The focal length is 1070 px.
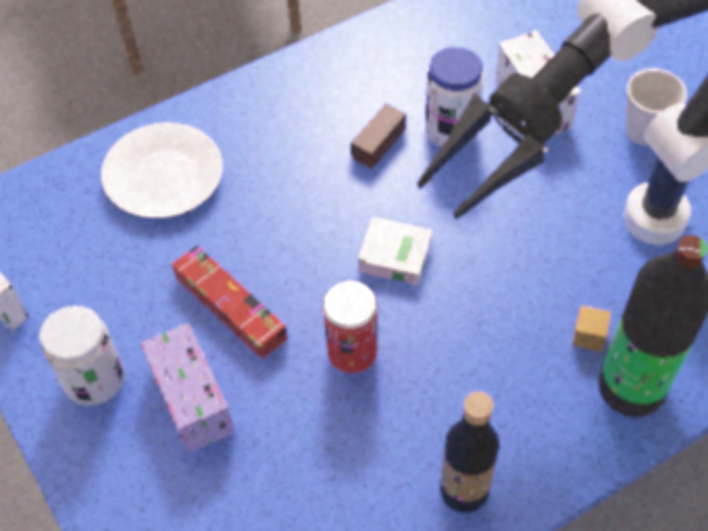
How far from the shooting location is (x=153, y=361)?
1301 millimetres

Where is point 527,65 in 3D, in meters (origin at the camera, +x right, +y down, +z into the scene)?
(0.251, -0.287, 1.549)

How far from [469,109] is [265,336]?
389mm

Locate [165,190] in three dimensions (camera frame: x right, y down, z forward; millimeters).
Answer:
(-264, -104, 1530)

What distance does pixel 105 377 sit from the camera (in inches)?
51.46

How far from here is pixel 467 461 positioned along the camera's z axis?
3.718 ft

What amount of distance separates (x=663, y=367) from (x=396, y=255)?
1.296ft

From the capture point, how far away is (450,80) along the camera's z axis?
1462 millimetres

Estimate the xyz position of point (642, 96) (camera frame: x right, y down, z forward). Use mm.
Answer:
(423, -247, 1565)

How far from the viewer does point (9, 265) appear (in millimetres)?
1470

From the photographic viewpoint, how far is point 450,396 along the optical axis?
1.340 meters

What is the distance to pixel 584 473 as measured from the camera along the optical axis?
1.276 meters

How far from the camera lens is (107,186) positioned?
4.971 feet

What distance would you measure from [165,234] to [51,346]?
11.35 inches

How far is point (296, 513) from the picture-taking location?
4.130ft
